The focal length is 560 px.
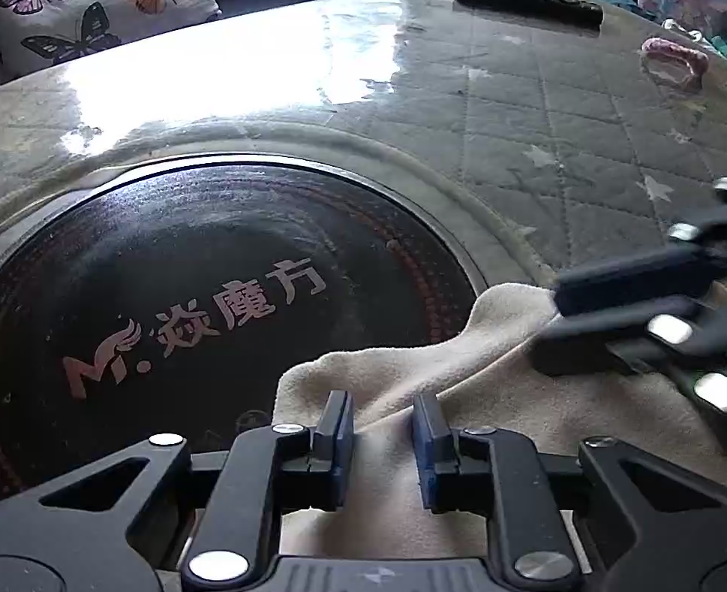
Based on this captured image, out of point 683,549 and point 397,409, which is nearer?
point 683,549

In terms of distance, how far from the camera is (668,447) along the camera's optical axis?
0.472 ft

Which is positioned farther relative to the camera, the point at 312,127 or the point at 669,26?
the point at 669,26

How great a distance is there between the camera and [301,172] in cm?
28.5

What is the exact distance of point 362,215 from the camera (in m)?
0.262

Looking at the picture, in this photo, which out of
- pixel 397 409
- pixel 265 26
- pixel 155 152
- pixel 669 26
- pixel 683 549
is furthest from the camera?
pixel 669 26

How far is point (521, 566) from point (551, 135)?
30.6cm

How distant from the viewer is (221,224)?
254 mm

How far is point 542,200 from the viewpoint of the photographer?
0.886 feet

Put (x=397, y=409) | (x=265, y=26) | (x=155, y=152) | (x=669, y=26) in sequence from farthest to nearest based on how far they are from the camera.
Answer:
1. (x=669, y=26)
2. (x=265, y=26)
3. (x=155, y=152)
4. (x=397, y=409)

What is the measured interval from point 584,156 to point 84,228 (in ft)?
0.920

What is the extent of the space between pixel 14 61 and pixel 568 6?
3.993 ft

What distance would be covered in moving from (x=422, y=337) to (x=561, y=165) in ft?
0.497

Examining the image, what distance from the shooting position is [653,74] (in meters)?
0.418

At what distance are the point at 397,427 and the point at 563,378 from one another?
54 mm

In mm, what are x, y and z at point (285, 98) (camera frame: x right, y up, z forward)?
(-51, 128, 343)

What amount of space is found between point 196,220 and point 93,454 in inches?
4.96

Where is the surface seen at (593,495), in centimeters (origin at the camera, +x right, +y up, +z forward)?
(4.0, -3.5, 8.7)

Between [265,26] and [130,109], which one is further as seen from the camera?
[265,26]

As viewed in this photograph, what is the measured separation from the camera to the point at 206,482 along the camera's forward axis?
0.313 ft

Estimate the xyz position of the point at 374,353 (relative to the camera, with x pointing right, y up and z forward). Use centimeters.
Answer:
(0.4, -1.9, 18.4)

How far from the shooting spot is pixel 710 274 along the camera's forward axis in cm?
14.2

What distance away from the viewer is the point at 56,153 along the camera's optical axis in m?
0.296
